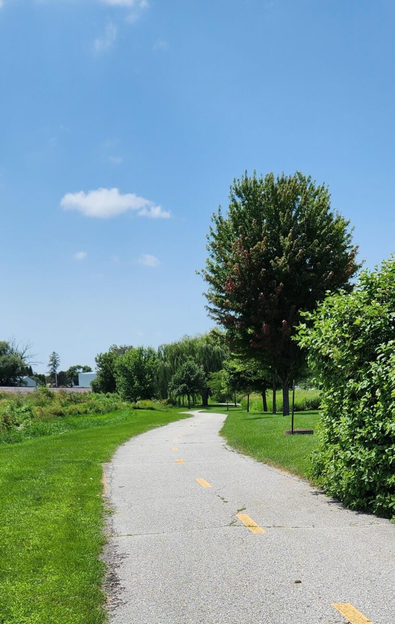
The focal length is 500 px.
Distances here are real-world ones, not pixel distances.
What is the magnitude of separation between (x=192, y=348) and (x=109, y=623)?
61175 millimetres

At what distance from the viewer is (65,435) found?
21.5 metres

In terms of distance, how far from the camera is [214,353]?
63188 mm

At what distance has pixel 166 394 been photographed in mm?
64438

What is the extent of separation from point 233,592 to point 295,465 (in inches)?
258

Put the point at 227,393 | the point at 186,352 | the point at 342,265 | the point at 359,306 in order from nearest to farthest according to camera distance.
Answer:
1. the point at 359,306
2. the point at 342,265
3. the point at 227,393
4. the point at 186,352

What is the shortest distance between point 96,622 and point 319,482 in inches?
222

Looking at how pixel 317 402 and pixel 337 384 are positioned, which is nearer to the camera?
pixel 337 384

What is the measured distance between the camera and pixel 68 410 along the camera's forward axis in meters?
40.2

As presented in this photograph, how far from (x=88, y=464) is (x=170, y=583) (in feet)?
25.9

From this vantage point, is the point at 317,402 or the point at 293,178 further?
the point at 317,402

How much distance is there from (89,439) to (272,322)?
9.29 m

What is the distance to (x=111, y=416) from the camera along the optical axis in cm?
3897

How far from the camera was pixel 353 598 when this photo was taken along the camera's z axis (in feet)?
13.0

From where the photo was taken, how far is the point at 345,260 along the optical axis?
23172 millimetres

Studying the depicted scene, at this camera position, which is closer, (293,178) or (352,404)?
(352,404)

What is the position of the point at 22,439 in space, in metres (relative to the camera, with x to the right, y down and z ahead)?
(-7.85, 5.74, 22.28)

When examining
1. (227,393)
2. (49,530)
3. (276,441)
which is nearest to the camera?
(49,530)

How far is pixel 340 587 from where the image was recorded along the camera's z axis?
416 cm

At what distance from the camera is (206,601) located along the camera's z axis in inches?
157

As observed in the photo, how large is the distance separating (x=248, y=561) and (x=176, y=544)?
3.34ft

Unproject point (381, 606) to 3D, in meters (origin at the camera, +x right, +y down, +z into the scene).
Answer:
(1.40, 2.25, 3.79)

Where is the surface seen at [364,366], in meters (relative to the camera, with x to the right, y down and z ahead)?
(2.32, 0.76, 6.91)
